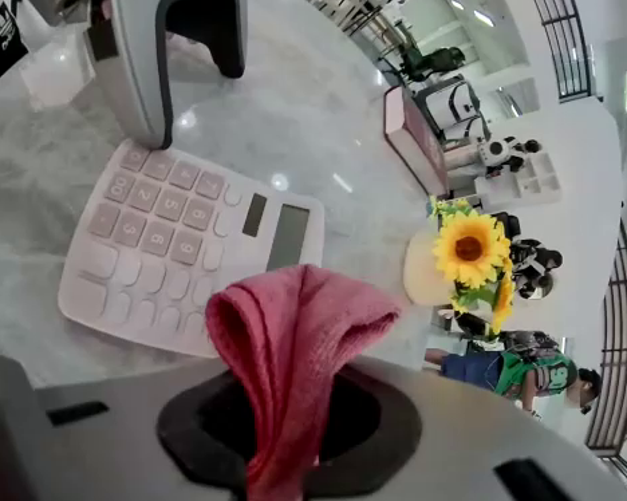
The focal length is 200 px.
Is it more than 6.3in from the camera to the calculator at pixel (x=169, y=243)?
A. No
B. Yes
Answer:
A
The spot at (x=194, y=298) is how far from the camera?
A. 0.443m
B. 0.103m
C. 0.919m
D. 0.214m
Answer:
B
